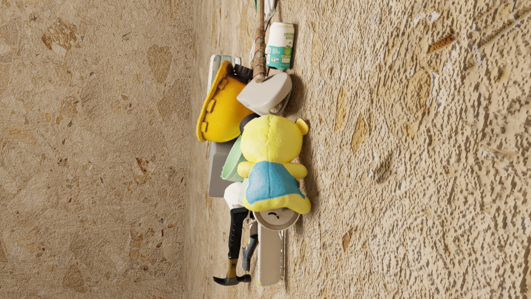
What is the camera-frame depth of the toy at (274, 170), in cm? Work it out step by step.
Opposite edges: (273, 114), (273, 209)
Physical size across the view ≈ 19.2 cm
Size in pixels = 209 − 114 = 95 px
Focal length ≈ 380 px
Distance from the camera = focal length × physical size ÷ size in pixels = 380 × 19.2 ÷ 95 = 76.8 cm
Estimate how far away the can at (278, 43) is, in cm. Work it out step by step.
Opposite edges: (283, 22), (277, 69)
Physical size across the view ≈ 10.6 cm
Size in pixels = √((283 − 277)² + (69 − 22)²) = 47 px
Distance from the camera = focal length × physical size ÷ size in pixels = 380 × 10.6 ÷ 47 = 85.7 cm
